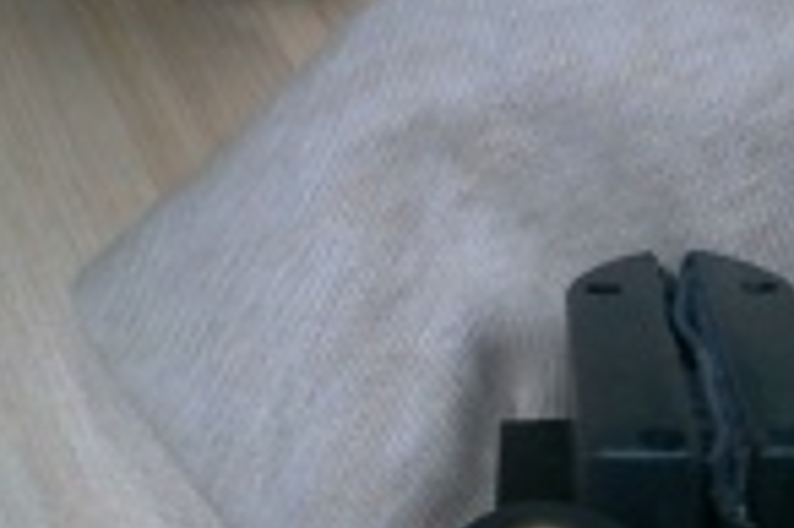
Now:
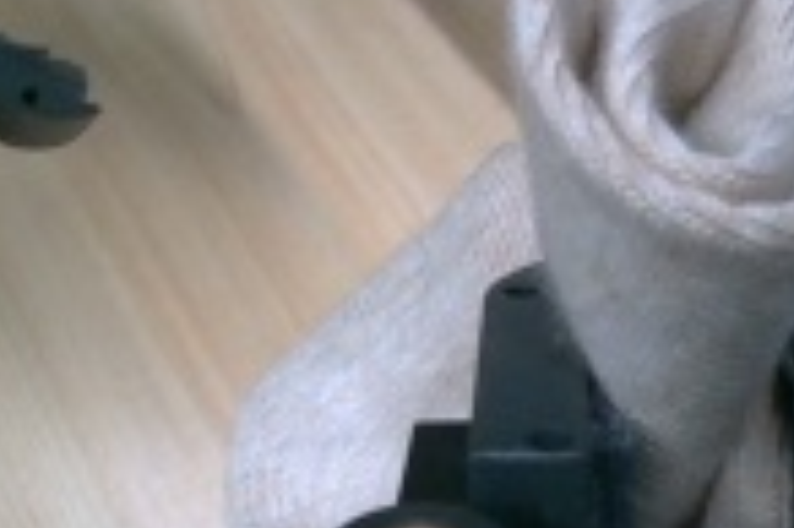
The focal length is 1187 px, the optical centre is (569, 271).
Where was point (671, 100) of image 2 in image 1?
moved
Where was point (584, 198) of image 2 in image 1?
moved
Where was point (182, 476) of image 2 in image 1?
[71, 190]
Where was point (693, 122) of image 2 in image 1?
moved
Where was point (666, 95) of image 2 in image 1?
moved
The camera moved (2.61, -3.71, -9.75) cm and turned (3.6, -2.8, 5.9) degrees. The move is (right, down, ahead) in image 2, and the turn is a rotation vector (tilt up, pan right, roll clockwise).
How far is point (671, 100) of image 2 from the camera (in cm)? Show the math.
Match in image 1: it moved, so can't triangulate
Depth ~ 7.5 cm
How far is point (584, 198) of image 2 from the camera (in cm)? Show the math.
Match in image 1: it moved, so can't triangulate
Depth ~ 7.2 cm
